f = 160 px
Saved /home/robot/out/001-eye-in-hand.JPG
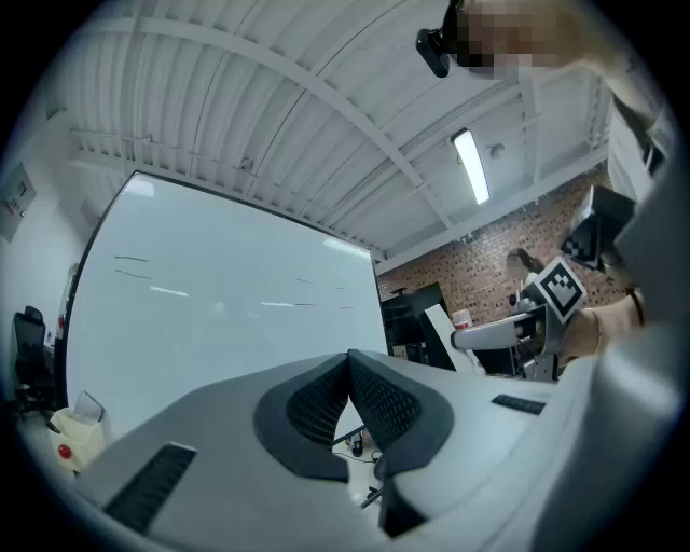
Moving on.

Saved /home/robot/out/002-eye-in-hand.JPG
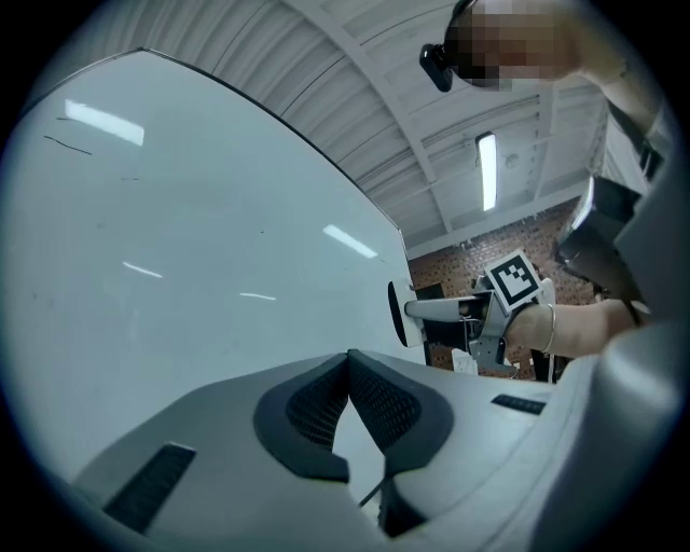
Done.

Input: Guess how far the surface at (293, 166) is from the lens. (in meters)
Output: around 0.30 metres
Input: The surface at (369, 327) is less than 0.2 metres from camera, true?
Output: nope
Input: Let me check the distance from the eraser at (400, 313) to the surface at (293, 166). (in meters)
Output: around 0.35 metres
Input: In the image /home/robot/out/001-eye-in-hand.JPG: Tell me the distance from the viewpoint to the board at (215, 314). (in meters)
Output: around 0.35 metres
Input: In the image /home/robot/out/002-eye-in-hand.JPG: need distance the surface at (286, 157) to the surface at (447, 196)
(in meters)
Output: around 2.26 metres
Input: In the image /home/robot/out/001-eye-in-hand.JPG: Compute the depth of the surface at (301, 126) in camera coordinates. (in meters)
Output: around 1.07 metres
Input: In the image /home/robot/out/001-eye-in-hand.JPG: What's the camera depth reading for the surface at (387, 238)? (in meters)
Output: around 2.73 metres
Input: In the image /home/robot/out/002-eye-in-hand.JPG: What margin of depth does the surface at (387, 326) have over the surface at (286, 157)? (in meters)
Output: around 0.12 metres
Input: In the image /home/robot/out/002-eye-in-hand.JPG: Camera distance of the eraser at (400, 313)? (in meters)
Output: around 0.24 metres
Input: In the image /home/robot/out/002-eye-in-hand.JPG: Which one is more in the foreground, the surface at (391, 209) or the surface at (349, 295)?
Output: the surface at (349, 295)
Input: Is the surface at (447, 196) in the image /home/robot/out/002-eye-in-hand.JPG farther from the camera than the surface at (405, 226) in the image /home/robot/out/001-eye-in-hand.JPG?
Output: nope
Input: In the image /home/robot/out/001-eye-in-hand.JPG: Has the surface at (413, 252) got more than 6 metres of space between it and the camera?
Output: nope
